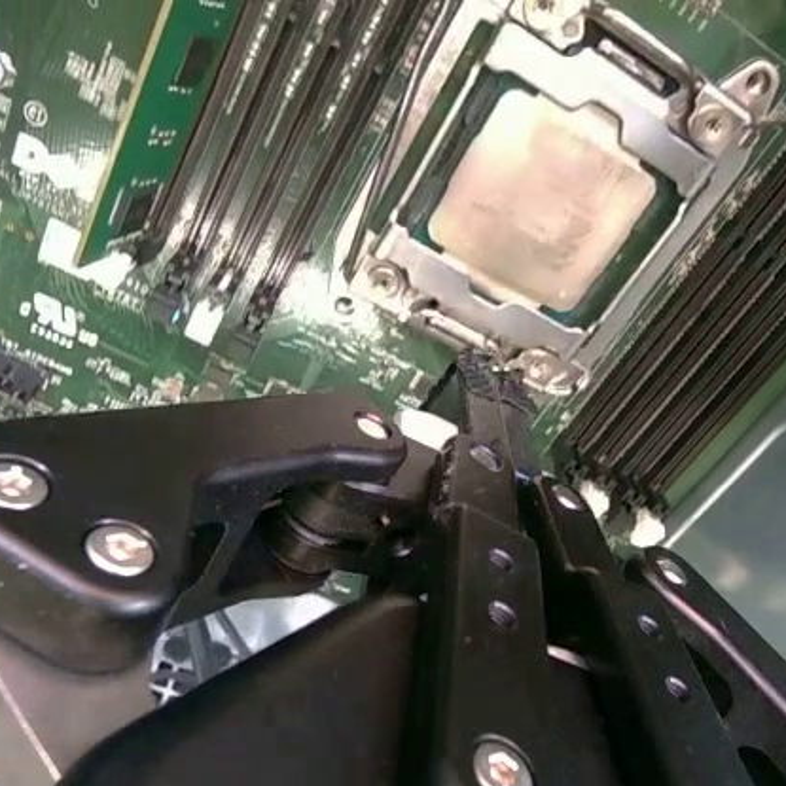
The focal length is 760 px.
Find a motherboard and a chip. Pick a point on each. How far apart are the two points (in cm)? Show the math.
Motherboard: at (97, 203), depth ≈ 14.7 cm
Chip: at (544, 199), depth ≈ 17.4 cm
Difference across the image ≈ 9.3 cm
Depth difference = 17.4 - 14.7 = 2.7 cm
Distance = √(difference across the image² + depth difference²) = √(9.3² + 2.7²) = 9.7 cm
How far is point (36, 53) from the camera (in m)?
0.163
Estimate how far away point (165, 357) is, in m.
0.203
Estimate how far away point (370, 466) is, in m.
0.109
